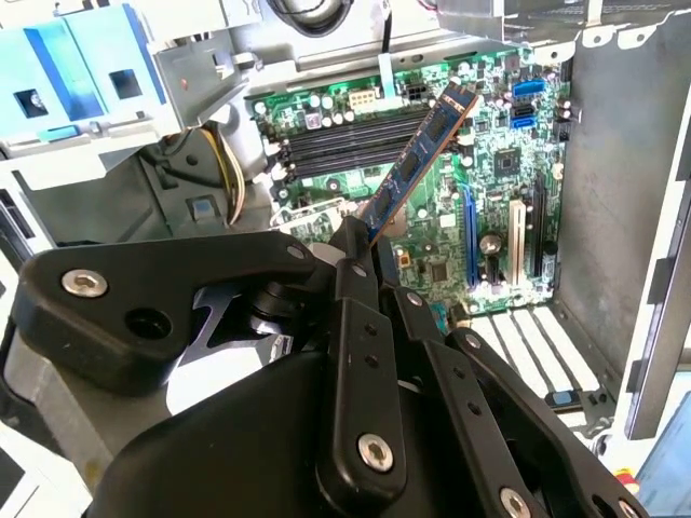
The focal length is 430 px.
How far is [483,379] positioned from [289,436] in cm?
5.8

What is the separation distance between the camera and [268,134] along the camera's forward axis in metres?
0.337

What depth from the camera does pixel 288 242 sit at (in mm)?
112

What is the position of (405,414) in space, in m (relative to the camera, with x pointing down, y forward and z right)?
(0.030, 0.082, 0.012)

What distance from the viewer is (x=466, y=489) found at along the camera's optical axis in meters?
0.066

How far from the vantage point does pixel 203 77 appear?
0.235 m

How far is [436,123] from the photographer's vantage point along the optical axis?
0.136 m

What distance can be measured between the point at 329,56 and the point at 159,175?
0.175 metres

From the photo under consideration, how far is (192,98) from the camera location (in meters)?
0.214

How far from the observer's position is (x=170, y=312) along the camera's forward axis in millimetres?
74

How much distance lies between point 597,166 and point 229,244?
1.017ft

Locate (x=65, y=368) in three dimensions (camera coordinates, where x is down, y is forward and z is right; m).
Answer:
(0.017, 0.066, -0.043)

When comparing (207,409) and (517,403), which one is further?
(517,403)

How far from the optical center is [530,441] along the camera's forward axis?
0.301ft

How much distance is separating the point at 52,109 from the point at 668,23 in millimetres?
305

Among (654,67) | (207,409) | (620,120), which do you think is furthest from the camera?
(620,120)

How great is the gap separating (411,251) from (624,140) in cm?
18.6

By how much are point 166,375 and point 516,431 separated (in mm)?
75

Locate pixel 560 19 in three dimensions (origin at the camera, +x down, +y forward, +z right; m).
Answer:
(-0.113, 0.201, 0.103)

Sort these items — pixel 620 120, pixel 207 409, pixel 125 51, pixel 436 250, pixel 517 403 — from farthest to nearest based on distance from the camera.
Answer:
pixel 436 250 > pixel 620 120 > pixel 125 51 > pixel 517 403 > pixel 207 409

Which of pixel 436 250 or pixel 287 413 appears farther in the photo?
pixel 436 250

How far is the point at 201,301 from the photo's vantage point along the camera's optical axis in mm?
87
